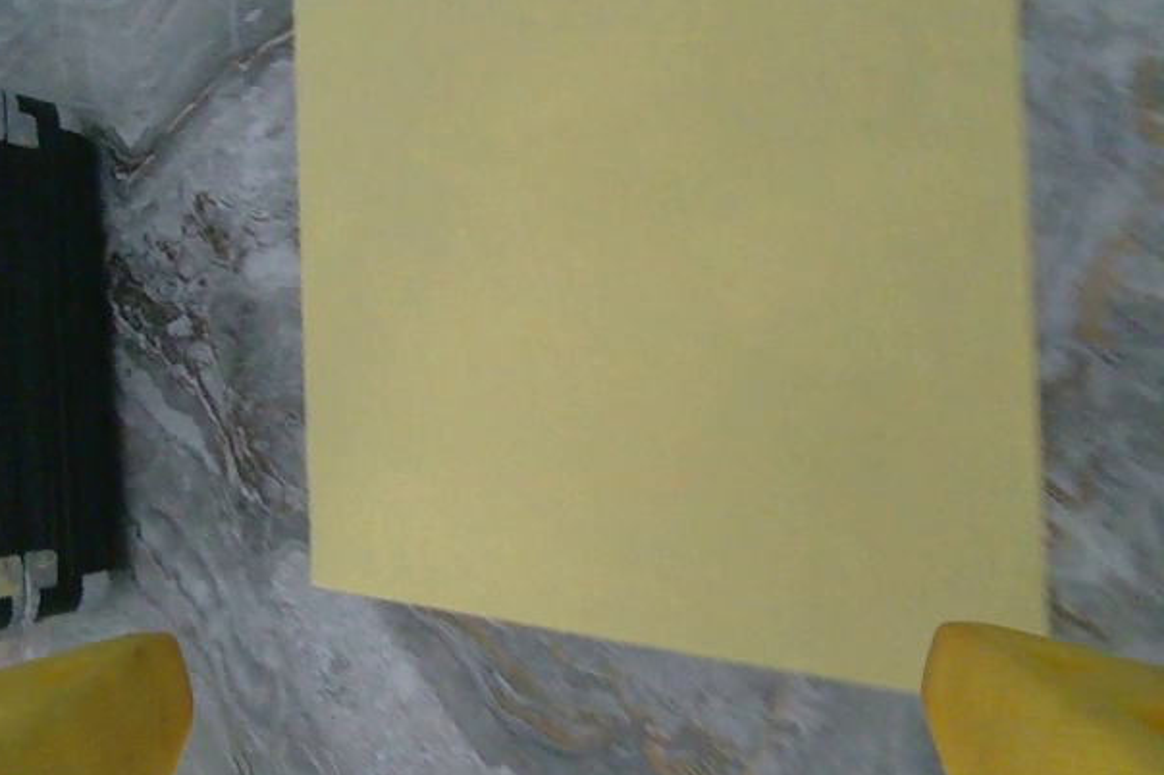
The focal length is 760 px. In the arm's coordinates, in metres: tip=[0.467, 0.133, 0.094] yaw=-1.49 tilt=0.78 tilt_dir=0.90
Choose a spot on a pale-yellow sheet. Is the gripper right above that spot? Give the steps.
Pale-yellow sheet: at (669, 355)
Where the gripper would land: (770, 566)
Gap right in the picture: about -0.020 m
Gap up in the picture: about 0.045 m
Picture right, in the arm's axes = (cos(yaw), sin(yaw)) = (cos(-1.49), sin(-1.49)) = (0.081, -0.997)
Picture up, in the arm's axes = (-sin(yaw), cos(yaw)) = (0.997, 0.081)
Move = gap right * picture right + gap up * picture up = -0.020 * (0.081, -0.997) + 0.045 * (0.997, 0.081) = (0.043, 0.024) m
Goal = tip + move = (0.467, 0.133) + (0.043, 0.024) = (0.510, 0.157) m
Length of the move = sqrt(0.043^2 + 0.024^2) = 0.049 m
Lined up (within 0.02 m)? 0.049 >= 0.02, so no
